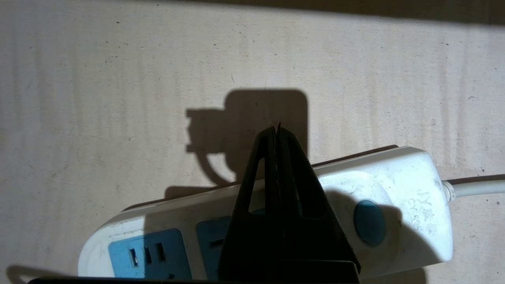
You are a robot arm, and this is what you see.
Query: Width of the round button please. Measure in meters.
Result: about 0.013 metres
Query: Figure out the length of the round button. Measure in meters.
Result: about 0.020 metres
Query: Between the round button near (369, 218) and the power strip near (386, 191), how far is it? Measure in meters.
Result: about 0.014 metres
